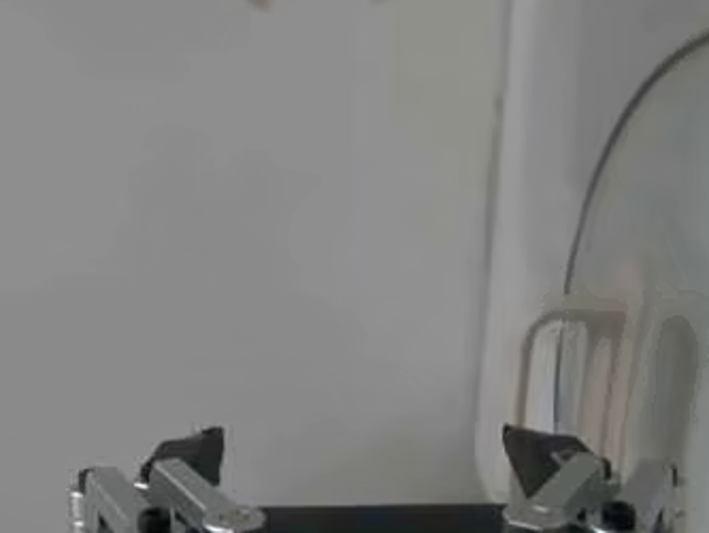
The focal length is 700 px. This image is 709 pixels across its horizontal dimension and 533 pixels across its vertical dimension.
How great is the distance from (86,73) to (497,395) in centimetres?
46.4

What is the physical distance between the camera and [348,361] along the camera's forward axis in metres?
0.677

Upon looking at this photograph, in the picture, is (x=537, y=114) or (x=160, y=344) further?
(x=160, y=344)

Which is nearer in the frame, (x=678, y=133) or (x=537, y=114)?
(x=678, y=133)

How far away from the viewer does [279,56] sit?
0.629 m

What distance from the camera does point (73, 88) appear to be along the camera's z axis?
633mm

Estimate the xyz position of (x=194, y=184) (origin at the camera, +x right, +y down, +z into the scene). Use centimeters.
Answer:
(-14.9, -7.6, 64.9)

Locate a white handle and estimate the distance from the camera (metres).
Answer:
[599,384], 0.369 metres

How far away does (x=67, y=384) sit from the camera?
2.243ft

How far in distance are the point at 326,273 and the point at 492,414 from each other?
0.197 meters

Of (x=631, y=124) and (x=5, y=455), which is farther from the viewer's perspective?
(x=5, y=455)

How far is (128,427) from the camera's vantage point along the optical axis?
691 mm

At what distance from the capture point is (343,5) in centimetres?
62.2

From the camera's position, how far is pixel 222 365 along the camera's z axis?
2.227 ft

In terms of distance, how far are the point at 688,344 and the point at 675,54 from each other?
0.400 ft

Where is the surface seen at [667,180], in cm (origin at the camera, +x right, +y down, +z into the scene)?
(13.3, -3.7, 30.3)

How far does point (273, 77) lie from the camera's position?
632 millimetres

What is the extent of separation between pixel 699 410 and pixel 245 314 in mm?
463
